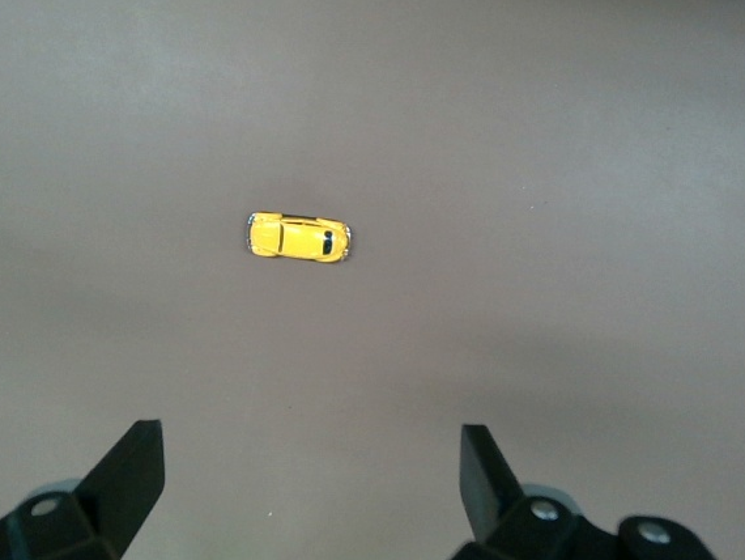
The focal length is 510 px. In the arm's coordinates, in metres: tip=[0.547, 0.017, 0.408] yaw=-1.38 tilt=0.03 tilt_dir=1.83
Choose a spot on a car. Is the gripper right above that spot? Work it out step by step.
Car: pixel (301, 236)
Spot straight below the gripper: (348, 260)
Gap right in the picture ≈ -0.048 m
Gap up in the picture ≈ 0.032 m
Picture right, in the arm's axes = (cos(yaw), sin(yaw)) = (cos(-1.38), sin(-1.38)) = (0.190, -0.982)
Picture up, in the arm's axes = (-sin(yaw), cos(yaw)) = (0.982, 0.190)
Move = gap right × picture right + gap up × picture up = -0.048 × (0.190, -0.982) + 0.032 × (0.982, 0.190) = (0.022, 0.053) m
New position = tip + move = (0.547, 0.017) + (0.022, 0.053) = (0.569, 0.070) m
Length of the move = √(0.022² + 0.053²) = 0.057 m
Lined up (within 0.02 m)? 0.057 ≥ 0.02, so no
